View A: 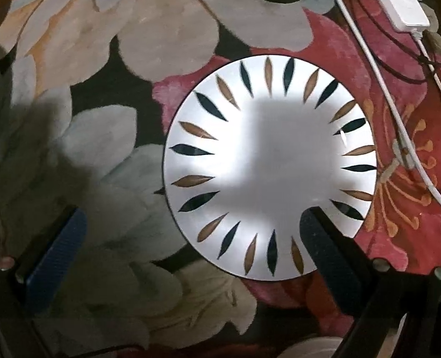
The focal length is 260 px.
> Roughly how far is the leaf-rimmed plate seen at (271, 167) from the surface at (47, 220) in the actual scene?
It comes to 23.2 cm.
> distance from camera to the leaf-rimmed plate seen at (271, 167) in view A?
Somewhere near 23.6 cm.
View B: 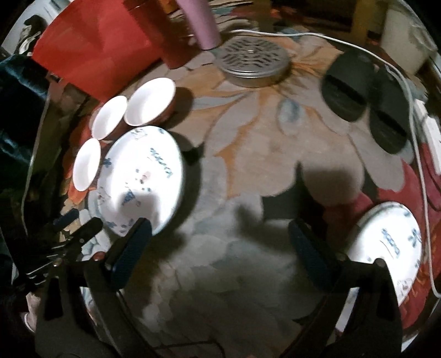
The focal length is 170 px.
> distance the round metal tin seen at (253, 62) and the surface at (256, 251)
About 29.8 cm.
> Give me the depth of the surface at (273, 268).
Its depth is about 19.1 cm.
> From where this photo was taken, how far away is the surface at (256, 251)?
Looks like 20.4 cm.
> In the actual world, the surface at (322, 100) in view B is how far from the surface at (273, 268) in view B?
Estimated: 27.7 cm.
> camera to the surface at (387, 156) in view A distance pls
Roughly 25.3 cm.
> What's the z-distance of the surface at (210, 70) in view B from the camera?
The camera is 30.8 cm from the surface at (210, 70) in view B.
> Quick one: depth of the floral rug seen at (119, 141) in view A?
Roughly 22.7 cm.
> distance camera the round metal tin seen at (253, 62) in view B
Its depth is about 24.0 cm.
